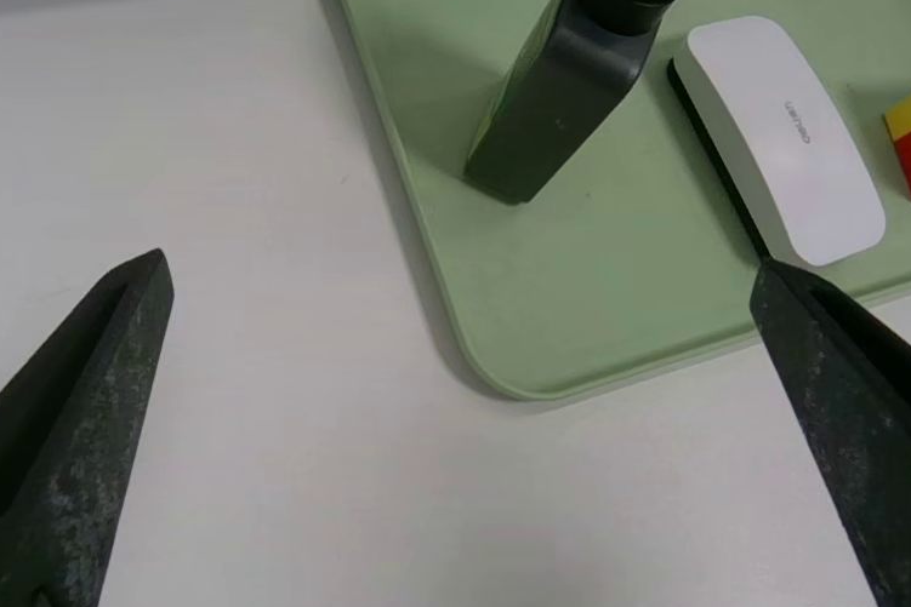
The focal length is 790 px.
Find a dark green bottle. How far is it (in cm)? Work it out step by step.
Position in the image: (580, 62)
Edges: (544, 10), (642, 67)
Apparent size = √((642 − 544)² + (67 − 10)²) = 113 px
Physical size ≈ 3.8 cm
Depth = focal length × physical size ÷ apparent size = 790 × 3.8 ÷ 113 = 26.6 cm
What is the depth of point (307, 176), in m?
0.337
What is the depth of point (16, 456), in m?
0.083
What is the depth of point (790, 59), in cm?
38.1
